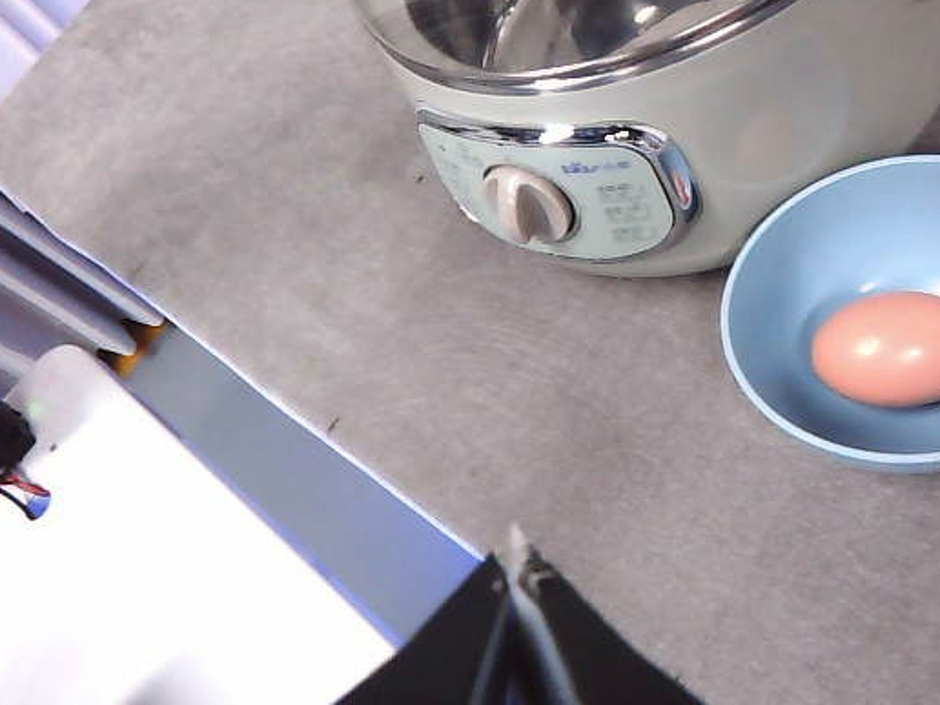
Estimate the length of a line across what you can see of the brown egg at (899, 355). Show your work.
Physical size ~ 4.2 cm
Endpoints: (899, 292), (899, 407)
Size in pixels = 407 - 292 = 115 px
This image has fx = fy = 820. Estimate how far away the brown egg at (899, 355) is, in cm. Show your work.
Distance from the camera = focal length * physical size / size in pixels = 820 * 4.2 / 115 = 29.9 cm
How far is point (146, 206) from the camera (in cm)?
56.9
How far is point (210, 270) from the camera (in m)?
0.52
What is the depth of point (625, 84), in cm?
27.1
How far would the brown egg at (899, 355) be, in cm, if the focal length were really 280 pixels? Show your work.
Distance from the camera = focal length * physical size / size in pixels = 280 * 4.2 / 115 = 10.2 cm
